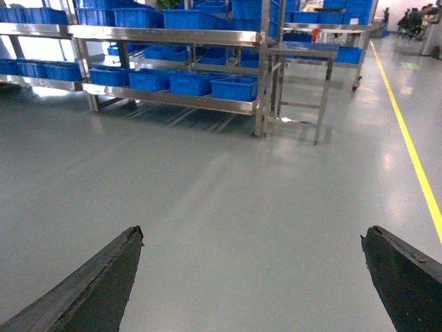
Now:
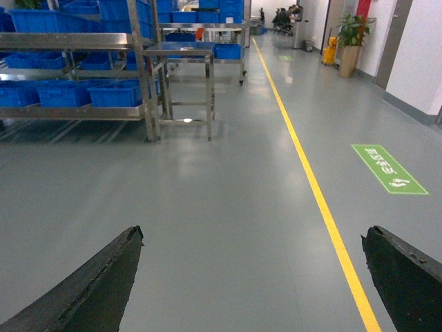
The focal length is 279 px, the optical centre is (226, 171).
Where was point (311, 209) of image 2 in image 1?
[428, 239]
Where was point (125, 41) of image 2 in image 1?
[253, 39]
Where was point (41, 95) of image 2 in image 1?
[172, 83]
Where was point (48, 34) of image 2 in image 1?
[189, 31]
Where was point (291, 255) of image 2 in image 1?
hidden
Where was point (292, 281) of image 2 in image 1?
hidden
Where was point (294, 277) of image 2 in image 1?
hidden
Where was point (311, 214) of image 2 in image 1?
[428, 244]
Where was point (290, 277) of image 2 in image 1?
hidden
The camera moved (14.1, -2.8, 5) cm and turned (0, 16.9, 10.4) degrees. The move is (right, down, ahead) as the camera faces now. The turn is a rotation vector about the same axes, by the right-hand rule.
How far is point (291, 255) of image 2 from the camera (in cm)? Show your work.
In image 1: hidden, so can't triangulate
Depth by eye ≈ 140.5 cm
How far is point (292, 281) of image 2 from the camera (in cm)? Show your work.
In image 1: hidden, so can't triangulate
Depth by eye ≈ 127.4 cm
